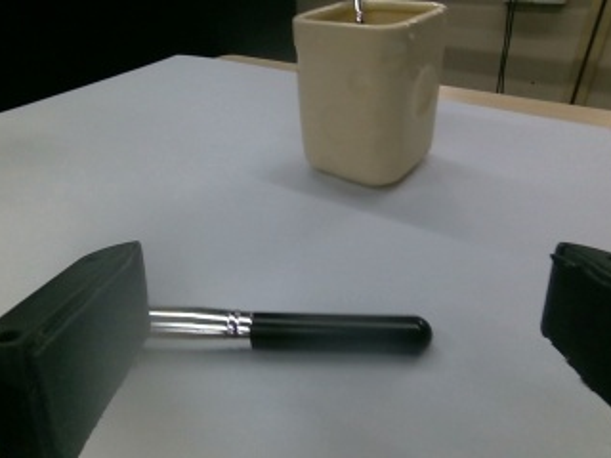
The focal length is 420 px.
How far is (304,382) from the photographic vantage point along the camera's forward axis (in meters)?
0.177

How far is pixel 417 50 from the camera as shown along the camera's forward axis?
245mm

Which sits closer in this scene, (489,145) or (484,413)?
(484,413)

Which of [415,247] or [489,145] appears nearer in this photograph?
[415,247]

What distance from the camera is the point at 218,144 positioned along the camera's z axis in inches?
14.85

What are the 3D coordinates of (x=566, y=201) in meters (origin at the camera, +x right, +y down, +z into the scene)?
(0.170, -0.018, 0.268)

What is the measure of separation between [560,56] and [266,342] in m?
1.451

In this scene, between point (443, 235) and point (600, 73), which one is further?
point (600, 73)

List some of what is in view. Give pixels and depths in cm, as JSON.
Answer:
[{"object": "glossy black handle", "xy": [337, 334], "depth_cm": 18.1}]

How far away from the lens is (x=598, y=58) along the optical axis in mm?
1210

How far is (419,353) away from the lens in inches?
7.26

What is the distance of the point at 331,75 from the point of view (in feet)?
0.850

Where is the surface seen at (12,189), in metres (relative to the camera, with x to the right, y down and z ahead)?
(-0.240, -0.032, 0.338)

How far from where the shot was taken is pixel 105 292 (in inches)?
2.85

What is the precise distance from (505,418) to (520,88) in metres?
1.458

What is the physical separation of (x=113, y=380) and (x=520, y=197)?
0.892 feet

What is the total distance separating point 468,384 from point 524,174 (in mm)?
187

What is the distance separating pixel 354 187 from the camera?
0.986ft
